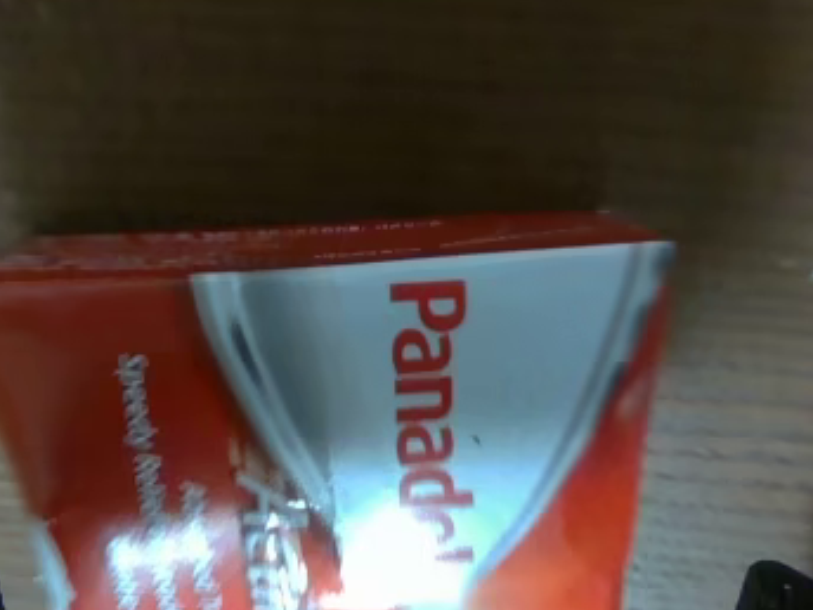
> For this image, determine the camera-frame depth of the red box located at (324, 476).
~9 centimetres
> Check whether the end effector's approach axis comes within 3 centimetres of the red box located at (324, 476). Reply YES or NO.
YES
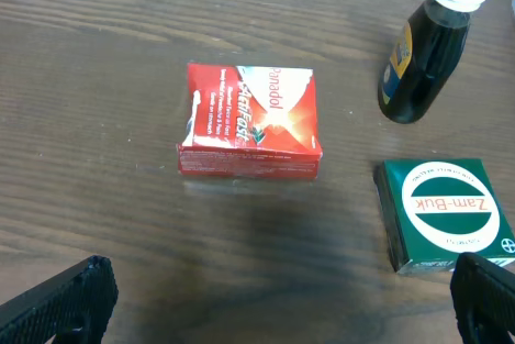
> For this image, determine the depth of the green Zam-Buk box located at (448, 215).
~20 centimetres
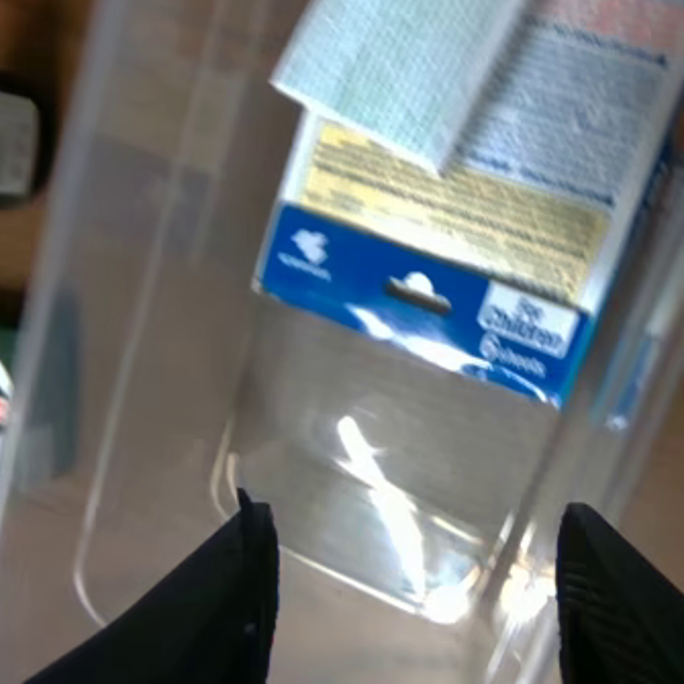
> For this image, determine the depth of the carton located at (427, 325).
~20 centimetres
